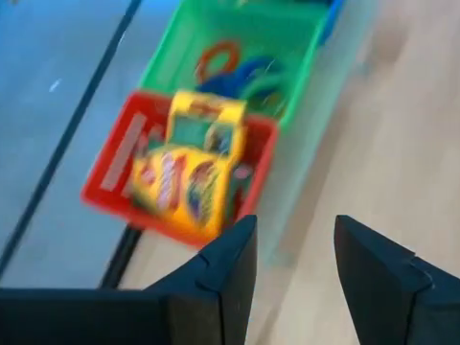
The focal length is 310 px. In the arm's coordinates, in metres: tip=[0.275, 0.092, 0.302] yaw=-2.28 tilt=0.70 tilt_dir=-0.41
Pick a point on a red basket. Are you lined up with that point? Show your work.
Red basket: at (143, 118)
Where the gripper would land, going straight down: (333, 262)
Offset right in the picture ≈ -0.157 m
Offset up in the picture ≈ 0.125 m
Picture right, in the arm's axes = (cos(yaw), sin(yaw)) = (cos(-2.28), sin(-2.28)) = (-0.651, -0.759)
Picture up, in the arm's axes = (-sin(yaw), cos(yaw)) = (0.759, -0.651)
Move = offset right × picture right + offset up × picture up = -0.157 × (-0.651, -0.759) + 0.125 × (0.759, -0.651) = (0.197, 0.038) m
Target = tip + move = (0.275, 0.092) + (0.197, 0.038) = (0.472, 0.130) m
Length of the move = √(0.197² + 0.038²) = 0.201 m
Lined up (within 0.02 m)? 0.201 ≥ 0.02, so no
